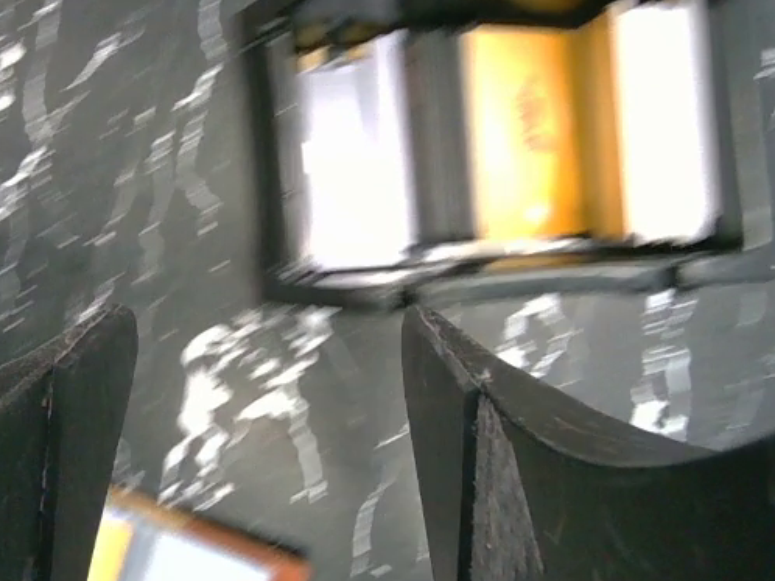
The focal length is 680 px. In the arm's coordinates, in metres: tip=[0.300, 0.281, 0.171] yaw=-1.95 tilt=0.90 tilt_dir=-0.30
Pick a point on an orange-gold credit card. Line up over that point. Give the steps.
Orange-gold credit card: at (515, 58)
Going straight down, the gripper lands at: (303, 294)
Gap right in the picture ≈ 0.087 m
Gap up in the picture ≈ 0.096 m
Picture right, in the arm's axes = (cos(yaw), sin(yaw)) = (cos(-1.95), sin(-1.95)) = (-0.370, -0.929)
Picture up, in the arm's axes = (-sin(yaw), cos(yaw)) = (0.929, -0.370)
Move = gap right × picture right + gap up × picture up = 0.087 × (-0.370, -0.929) + 0.096 × (0.929, -0.370) = (0.057, -0.116) m
Target = tip + move = (0.300, 0.281) + (0.057, -0.116) = (0.357, 0.165) m
Length of the move = √(0.057² + (-0.116)²) = 0.129 m
Lined up already (within 0.02 m)? 0.129 ≥ 0.02, so no
